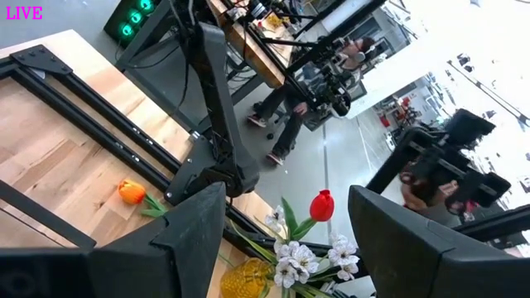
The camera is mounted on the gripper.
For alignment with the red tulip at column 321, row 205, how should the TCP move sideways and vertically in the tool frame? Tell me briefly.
6.1 cm right and 13.2 cm down should do it.
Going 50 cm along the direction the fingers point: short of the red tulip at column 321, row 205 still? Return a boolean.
False
